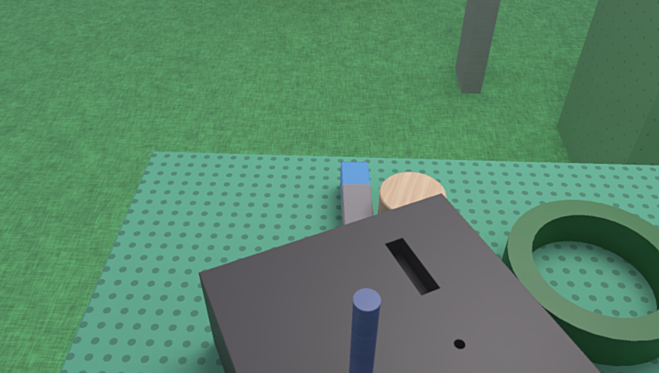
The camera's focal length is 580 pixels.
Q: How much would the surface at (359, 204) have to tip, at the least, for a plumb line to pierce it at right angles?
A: 0 degrees
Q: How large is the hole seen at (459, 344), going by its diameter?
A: 5 mm
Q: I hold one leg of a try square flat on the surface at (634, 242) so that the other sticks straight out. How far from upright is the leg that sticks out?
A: 90 degrees
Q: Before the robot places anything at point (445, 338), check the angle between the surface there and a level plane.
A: 0 degrees
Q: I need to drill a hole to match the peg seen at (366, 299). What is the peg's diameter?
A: 10 mm
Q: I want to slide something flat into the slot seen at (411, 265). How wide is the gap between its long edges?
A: 11 mm
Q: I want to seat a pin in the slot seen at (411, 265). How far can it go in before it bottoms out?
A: 12 mm
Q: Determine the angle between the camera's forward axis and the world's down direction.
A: 48 degrees
